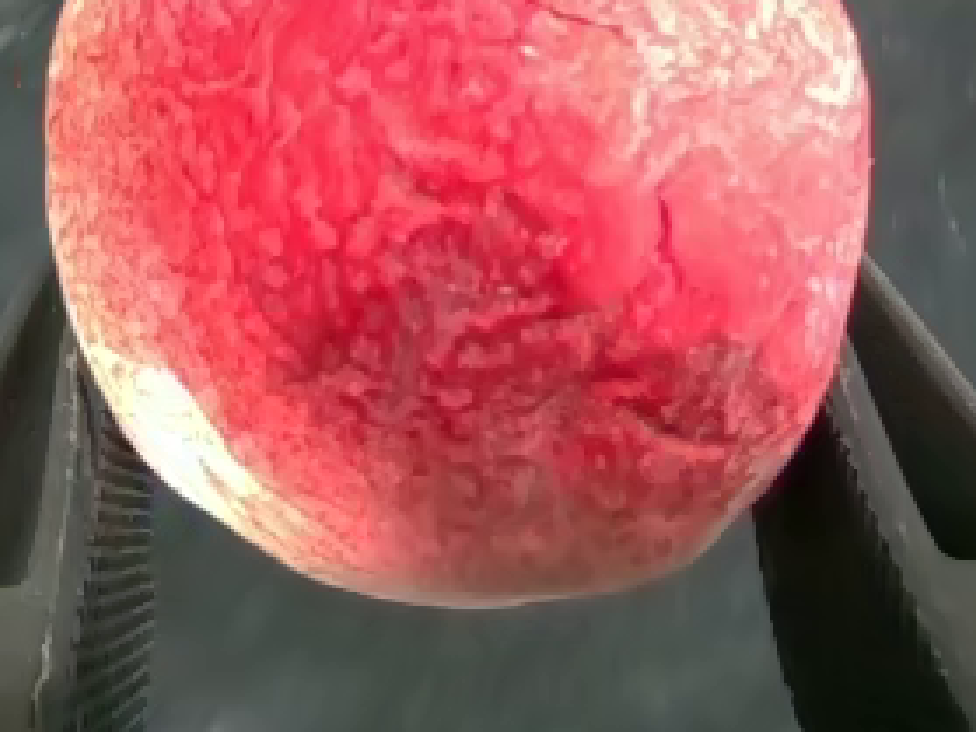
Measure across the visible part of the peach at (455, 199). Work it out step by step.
Real span ≈ 5.6 cm
Opposite edges: (50, 199), (865, 199)
Span in pixels = 865 - 50 = 815 px
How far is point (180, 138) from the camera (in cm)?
7.2
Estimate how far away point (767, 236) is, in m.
0.07
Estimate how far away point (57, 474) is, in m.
0.08
